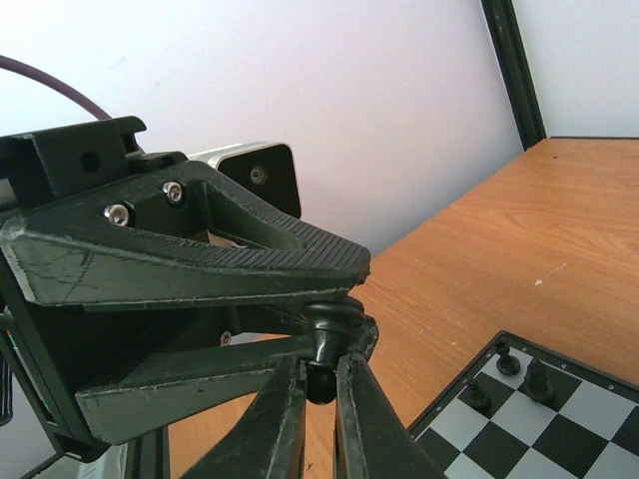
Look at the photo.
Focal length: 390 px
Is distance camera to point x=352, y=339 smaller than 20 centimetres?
Yep.

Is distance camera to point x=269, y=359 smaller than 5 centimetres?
Nope.

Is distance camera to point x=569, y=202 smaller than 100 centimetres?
Yep.

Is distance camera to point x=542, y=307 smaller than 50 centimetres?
Yep.

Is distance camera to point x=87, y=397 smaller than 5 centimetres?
Nope.

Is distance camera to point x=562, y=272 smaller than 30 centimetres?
Nope.

